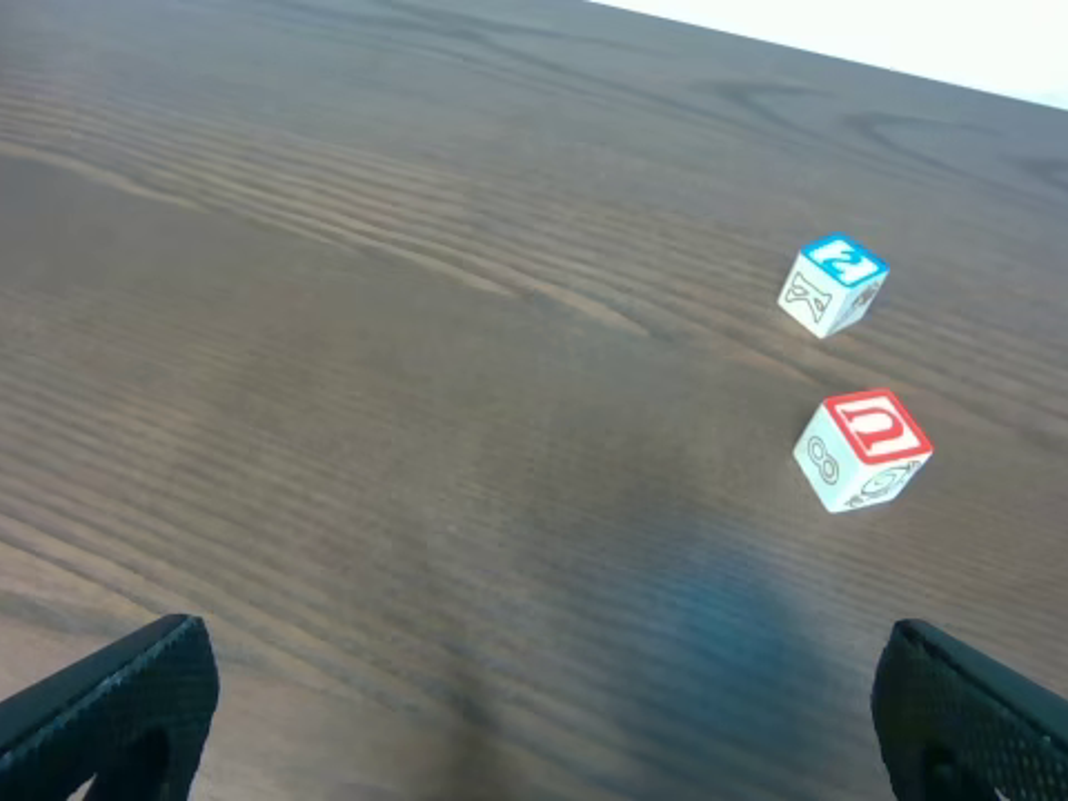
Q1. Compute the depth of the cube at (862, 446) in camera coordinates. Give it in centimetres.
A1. around 24.5 centimetres

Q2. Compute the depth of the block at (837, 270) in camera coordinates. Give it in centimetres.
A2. around 30.9 centimetres

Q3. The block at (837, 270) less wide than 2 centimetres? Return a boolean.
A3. false

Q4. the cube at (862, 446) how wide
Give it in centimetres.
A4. around 4.1 centimetres

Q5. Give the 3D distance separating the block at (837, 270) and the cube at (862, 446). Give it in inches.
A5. around 3.8 inches

